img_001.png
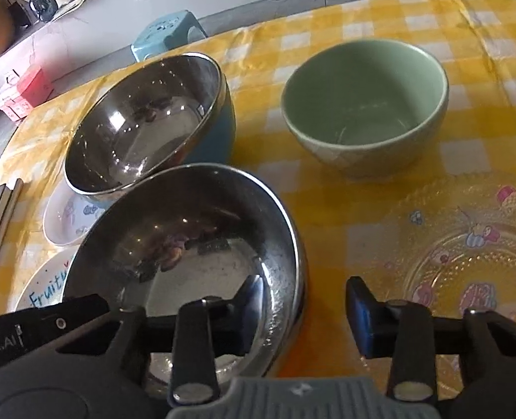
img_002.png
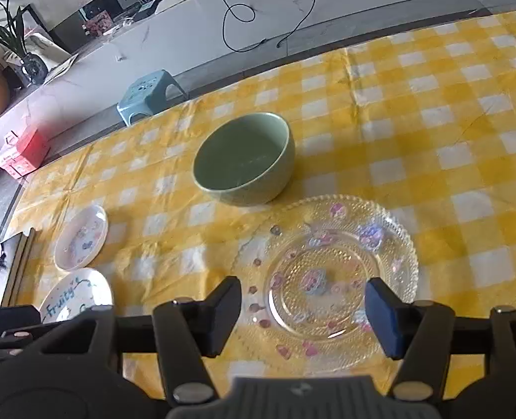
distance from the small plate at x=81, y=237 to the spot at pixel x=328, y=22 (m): 1.295
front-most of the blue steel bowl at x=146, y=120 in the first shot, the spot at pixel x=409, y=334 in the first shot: spot at pixel x=409, y=334 in the first shot
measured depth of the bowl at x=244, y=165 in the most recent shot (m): 0.373
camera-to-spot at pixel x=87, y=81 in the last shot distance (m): 1.598
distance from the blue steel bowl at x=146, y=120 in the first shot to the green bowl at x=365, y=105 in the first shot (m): 0.160
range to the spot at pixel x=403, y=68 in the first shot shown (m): 0.211
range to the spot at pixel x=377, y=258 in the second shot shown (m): 0.268
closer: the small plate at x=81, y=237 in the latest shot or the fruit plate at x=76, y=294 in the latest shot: fruit plate
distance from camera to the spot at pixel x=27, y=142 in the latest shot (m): 1.691
